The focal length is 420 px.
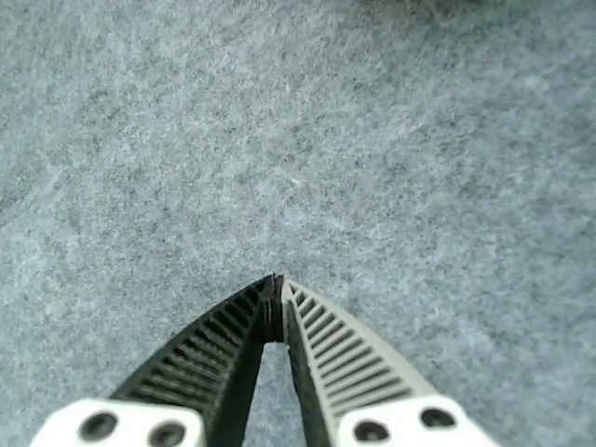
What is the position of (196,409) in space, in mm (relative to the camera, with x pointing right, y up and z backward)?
(-19, -35, -78)

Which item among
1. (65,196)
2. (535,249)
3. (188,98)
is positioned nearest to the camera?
(535,249)

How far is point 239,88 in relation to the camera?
0.14 metres

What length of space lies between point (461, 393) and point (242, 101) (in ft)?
0.37

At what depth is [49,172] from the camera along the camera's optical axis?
6.96 inches

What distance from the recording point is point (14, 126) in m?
0.19

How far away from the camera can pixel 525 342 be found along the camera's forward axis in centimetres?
11.2

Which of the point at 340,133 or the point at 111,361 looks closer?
the point at 340,133

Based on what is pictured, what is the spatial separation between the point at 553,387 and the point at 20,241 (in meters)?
0.20

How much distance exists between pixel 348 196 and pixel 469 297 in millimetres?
45

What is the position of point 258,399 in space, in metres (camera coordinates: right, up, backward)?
(-0.013, -0.058, -0.139)

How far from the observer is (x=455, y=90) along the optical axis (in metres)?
0.12

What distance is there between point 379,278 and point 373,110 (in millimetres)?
51

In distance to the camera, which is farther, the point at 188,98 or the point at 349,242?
the point at 188,98

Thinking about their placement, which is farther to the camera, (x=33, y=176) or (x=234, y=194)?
(x=33, y=176)

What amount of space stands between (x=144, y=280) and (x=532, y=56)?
144 mm

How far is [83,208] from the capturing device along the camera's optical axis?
169 millimetres

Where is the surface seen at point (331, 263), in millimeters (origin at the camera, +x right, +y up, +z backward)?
(11, -13, -131)

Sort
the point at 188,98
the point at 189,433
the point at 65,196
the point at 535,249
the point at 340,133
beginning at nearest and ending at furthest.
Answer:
the point at 189,433 < the point at 535,249 < the point at 340,133 < the point at 188,98 < the point at 65,196

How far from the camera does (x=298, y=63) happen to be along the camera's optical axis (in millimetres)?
138

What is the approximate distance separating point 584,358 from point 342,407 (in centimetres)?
7.0

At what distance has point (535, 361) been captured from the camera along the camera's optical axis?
0.11 m

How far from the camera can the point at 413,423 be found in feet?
0.24
